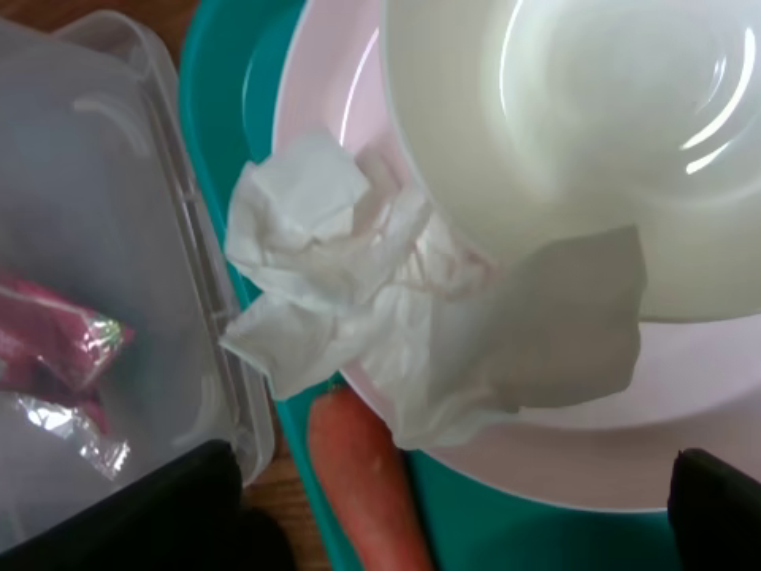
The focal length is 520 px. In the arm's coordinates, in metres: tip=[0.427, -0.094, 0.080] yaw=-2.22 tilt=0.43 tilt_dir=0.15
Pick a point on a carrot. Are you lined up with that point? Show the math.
Carrot: pixel (354, 452)
Where the gripper would land: (480, 426)
Offset right in the image ≈ -0.053 m
Offset up in the image ≈ -0.033 m
Image right, in the arm's axes = (cos(yaw), sin(yaw)) = (cos(-2.22), sin(-2.22)) = (-0.605, -0.797)
Image up, in the arm's axes = (-sin(yaw), cos(yaw)) = (0.797, -0.605)
Move = offset right · image right + offset up · image up = -0.053 · (-0.605, -0.797) + (-0.033) · (0.797, -0.605) = (0.006, 0.062) m
Goal = tip + move = (0.427, -0.094) + (0.006, 0.062) = (0.433, -0.032) m
Distance to move = √(0.006² + 0.062²) = 0.062 m
Lined up (within 0.02 m)? 0.062 ≥ 0.02, so no
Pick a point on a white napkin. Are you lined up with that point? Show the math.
White napkin: pixel (478, 340)
Where the gripper would land: (480, 426)
Offset right in the image ≈ 0.000 m
Offset up in the image ≈ 0.020 m
Image right, in the arm's axes = (cos(yaw), sin(yaw)) = (cos(-2.22), sin(-2.22)) = (-0.605, -0.797)
Image up, in the arm's axes = (-sin(yaw), cos(yaw)) = (0.797, -0.605)
Move = offset right · image right + offset up · image up = 0.000 · (-0.605, -0.797) + 0.020 · (0.797, -0.605) = (0.016, -0.012) m
Goal = tip + move = (0.427, -0.094) + (0.016, -0.012) = (0.443, -0.106) m
Distance to move = √(0.016² + (-0.012)²) = 0.02000 m
Lined up (within 0.02 m)? 0.02000 ≥ 0.02, so no
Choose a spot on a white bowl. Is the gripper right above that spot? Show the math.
White bowl: pixel (734, 124)
Where the gripper would land: (480, 426)
Offset right in the image ≈ 0.054 m
Offset up in the image ≈ 0.070 m
Image right, in the arm's axes = (cos(yaw), sin(yaw)) = (cos(-2.22), sin(-2.22)) = (-0.605, -0.797)
Image up, in the arm's axes = (-sin(yaw), cos(yaw)) = (0.797, -0.605)
Move = offset right · image right + offset up · image up = 0.054 · (-0.605, -0.797) + 0.070 · (0.797, -0.605) = (0.023, -0.085) m
Goal = tip + move = (0.427, -0.094) + (0.023, -0.085) = (0.450, -0.179) m
Distance to move = √(0.023² + (-0.085)²) = 0.088 m
Lined up (within 0.02 m)? 0.088 ≥ 0.02, so no
